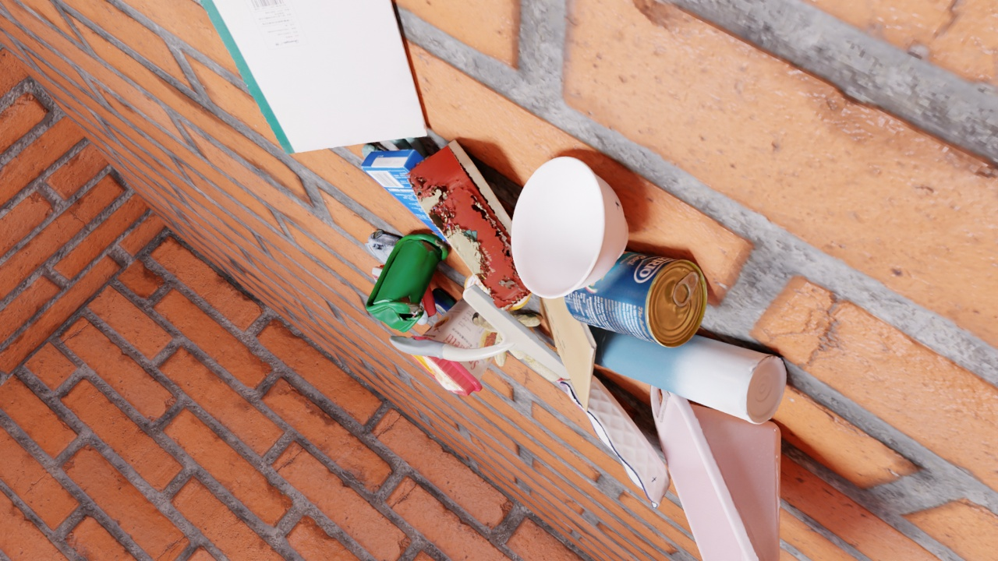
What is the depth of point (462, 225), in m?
0.693
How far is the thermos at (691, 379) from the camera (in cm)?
71.7
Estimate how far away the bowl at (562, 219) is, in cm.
61.0
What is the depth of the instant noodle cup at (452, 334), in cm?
108.2
